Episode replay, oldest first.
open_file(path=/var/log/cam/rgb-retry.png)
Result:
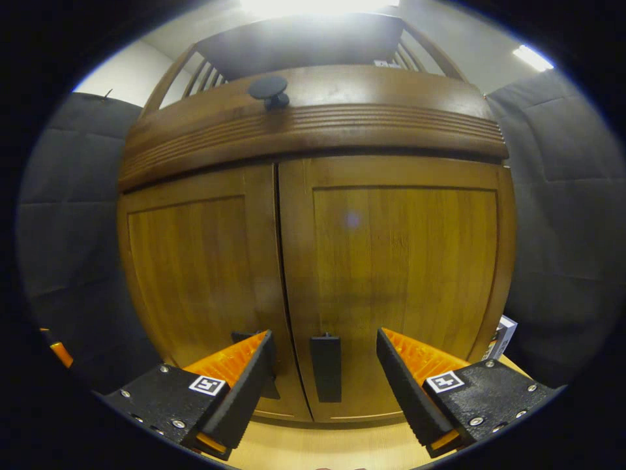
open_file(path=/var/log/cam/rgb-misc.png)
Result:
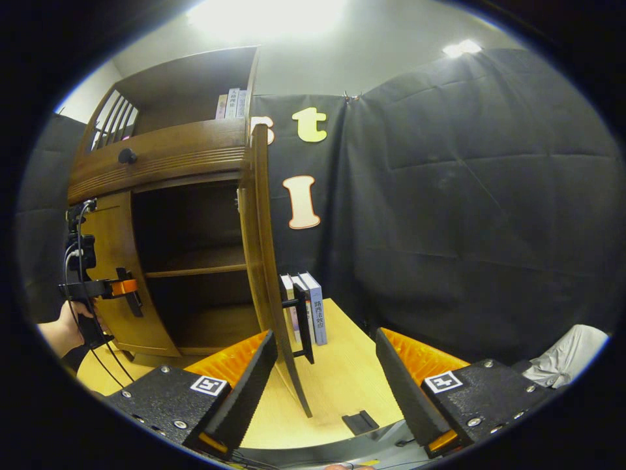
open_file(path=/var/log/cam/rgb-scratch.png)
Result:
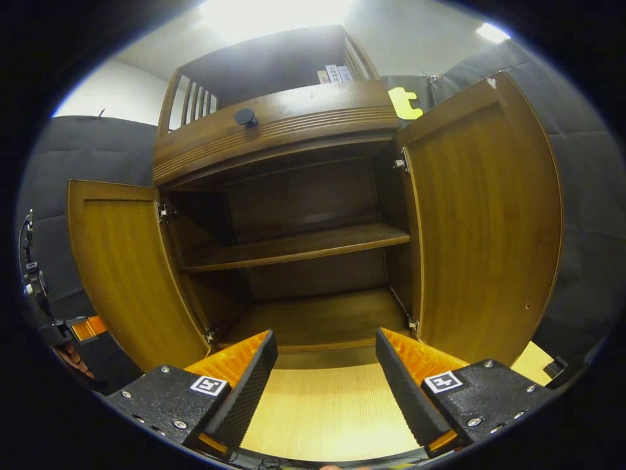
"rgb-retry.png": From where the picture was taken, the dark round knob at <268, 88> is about one hundred forty-eight millimetres away.
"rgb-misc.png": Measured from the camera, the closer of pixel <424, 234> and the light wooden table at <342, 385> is the light wooden table at <342, 385>.
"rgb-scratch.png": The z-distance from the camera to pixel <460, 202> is two hundred thirteen millimetres.
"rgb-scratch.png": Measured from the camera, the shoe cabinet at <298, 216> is seven hundred forty-two millimetres away.
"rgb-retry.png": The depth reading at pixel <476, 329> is one hundred eighty-six millimetres.
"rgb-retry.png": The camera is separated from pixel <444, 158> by one hundred sixty-six millimetres.
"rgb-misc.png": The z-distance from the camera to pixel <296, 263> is one thousand one hundred thirty-five millimetres.
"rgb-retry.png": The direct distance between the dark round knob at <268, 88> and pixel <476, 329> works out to four hundred millimetres.
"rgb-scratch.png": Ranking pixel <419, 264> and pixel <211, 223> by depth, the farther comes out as pixel <211, 223>.
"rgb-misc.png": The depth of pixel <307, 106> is one thousand seventy-two millimetres.
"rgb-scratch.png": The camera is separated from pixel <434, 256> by three hundred six millimetres.
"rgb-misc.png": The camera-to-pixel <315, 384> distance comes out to four hundred twenty-four millimetres.
